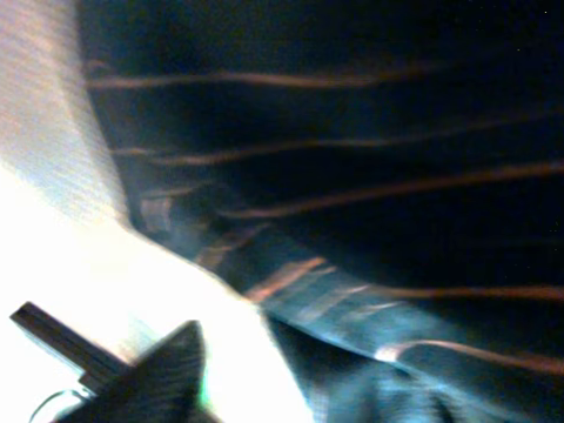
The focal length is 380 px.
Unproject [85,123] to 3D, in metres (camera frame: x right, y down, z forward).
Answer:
(-0.061, -0.027, 0.123)

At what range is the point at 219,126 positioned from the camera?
9.1 cm

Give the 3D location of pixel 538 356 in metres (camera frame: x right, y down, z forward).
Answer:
(0.058, 0.033, 0.081)

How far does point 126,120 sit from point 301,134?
0.057 metres

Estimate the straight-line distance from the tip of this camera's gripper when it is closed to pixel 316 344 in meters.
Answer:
0.038

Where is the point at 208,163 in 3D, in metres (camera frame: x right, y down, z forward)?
(-0.019, -0.012, 0.101)

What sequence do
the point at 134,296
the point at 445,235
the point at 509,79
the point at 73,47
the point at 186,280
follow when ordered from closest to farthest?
the point at 509,79, the point at 445,235, the point at 73,47, the point at 186,280, the point at 134,296

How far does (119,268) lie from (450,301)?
15.9cm

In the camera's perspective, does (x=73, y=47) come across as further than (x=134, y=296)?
No

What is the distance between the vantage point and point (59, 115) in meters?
0.130

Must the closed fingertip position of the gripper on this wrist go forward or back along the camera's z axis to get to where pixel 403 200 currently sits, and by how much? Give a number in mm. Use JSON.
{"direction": "back", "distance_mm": 19}

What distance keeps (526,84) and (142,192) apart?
11.4cm

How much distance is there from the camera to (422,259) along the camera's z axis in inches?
3.23

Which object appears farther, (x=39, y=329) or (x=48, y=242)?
(x=39, y=329)

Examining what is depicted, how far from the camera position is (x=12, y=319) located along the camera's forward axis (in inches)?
15.75

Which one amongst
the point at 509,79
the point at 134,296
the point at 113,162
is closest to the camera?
the point at 509,79

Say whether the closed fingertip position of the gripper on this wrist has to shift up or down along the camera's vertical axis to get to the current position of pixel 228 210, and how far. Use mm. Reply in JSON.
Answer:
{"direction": "up", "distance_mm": 35}

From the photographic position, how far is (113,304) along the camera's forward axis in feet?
0.783

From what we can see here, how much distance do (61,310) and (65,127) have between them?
252 millimetres

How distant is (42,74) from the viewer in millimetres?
119

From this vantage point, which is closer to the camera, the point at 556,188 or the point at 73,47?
the point at 556,188

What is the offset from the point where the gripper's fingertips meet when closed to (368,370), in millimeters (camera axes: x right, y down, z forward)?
(20, 16, 25)

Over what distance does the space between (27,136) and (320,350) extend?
13.5 cm

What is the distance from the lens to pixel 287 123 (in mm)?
80

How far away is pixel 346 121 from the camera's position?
7.2cm

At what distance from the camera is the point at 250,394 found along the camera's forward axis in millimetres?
211

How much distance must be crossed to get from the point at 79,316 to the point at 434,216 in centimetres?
31.5
